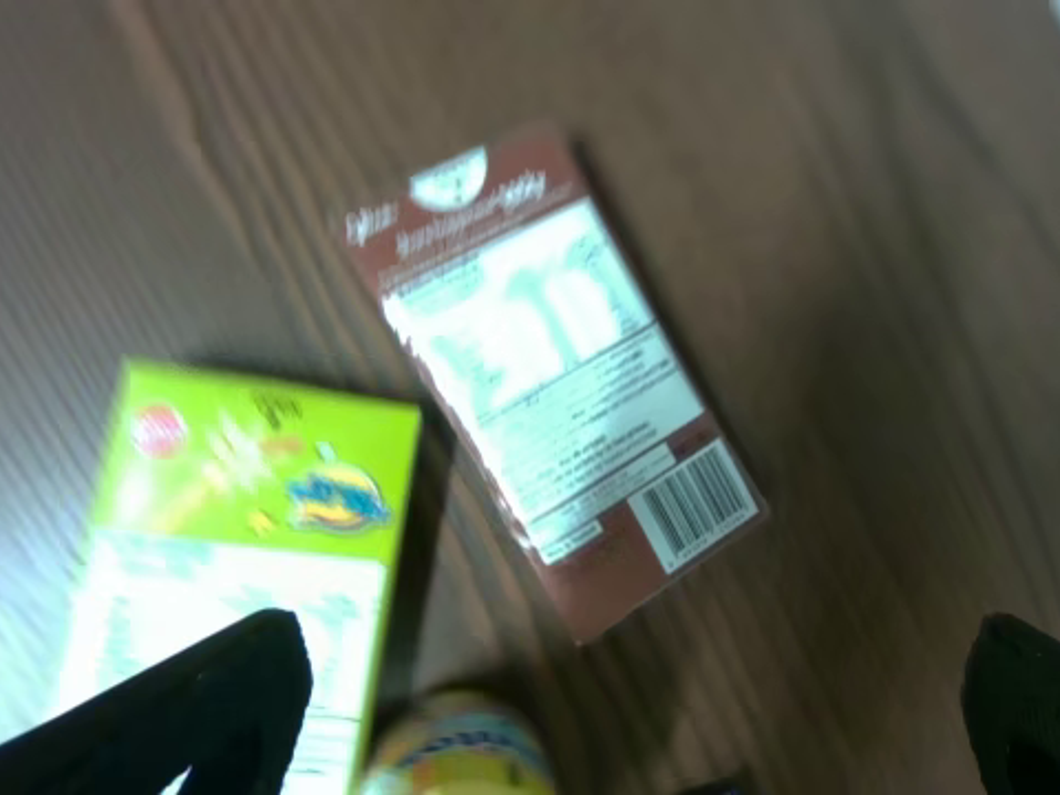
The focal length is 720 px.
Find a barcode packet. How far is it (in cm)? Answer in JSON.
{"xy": [489, 263], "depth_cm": 22.1}
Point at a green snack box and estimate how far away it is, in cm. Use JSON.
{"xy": [255, 478], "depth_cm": 20.1}
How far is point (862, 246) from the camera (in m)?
0.288
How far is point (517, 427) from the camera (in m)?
0.219
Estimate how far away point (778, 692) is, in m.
0.264
